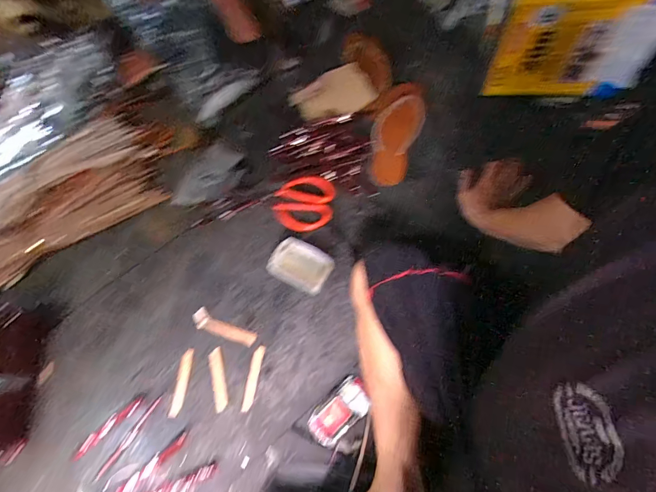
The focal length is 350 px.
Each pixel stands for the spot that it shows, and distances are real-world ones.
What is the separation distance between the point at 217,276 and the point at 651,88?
2.974ft

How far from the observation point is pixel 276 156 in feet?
2.55

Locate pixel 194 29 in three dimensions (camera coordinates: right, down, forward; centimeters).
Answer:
(-31.0, -50.2, 81.5)

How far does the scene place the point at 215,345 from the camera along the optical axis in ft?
2.10

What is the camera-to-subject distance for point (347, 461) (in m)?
0.58

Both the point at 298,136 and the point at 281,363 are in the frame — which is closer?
the point at 281,363

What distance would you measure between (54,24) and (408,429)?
42.48 inches

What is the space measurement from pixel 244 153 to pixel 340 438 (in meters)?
0.61

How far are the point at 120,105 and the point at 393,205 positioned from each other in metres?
0.69

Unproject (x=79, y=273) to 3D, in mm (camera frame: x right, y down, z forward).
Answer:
(-506, 56, 714)

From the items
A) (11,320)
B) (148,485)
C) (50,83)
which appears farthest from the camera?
(50,83)

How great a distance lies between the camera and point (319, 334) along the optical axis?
0.64 m

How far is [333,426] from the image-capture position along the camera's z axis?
600 mm

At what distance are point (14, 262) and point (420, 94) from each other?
0.94 m

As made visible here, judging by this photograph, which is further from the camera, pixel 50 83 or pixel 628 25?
pixel 50 83

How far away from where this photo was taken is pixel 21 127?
2.564 ft

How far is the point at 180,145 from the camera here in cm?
83.2

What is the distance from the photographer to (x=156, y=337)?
656 millimetres

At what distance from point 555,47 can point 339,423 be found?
801 mm

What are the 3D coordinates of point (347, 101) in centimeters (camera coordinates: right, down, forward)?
(4.7, -34.6, 84.1)

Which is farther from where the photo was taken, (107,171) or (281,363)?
(107,171)

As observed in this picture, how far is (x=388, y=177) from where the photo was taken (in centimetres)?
76.4

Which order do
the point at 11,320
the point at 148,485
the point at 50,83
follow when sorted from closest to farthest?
the point at 148,485, the point at 11,320, the point at 50,83
